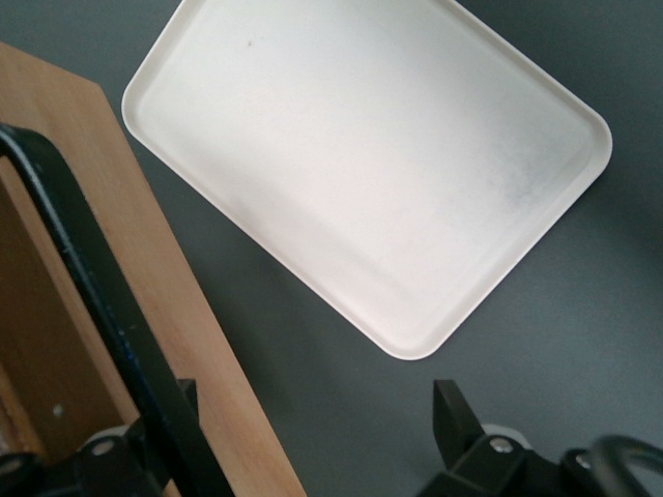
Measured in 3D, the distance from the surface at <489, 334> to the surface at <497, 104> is 20 centimeters.
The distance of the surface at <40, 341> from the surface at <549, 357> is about 37 centimeters.
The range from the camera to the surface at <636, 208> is 33 centimeters.
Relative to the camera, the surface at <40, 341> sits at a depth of 13 centimeters.
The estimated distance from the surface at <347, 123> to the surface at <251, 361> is 25 centimeters.
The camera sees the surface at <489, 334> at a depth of 36 centimeters.
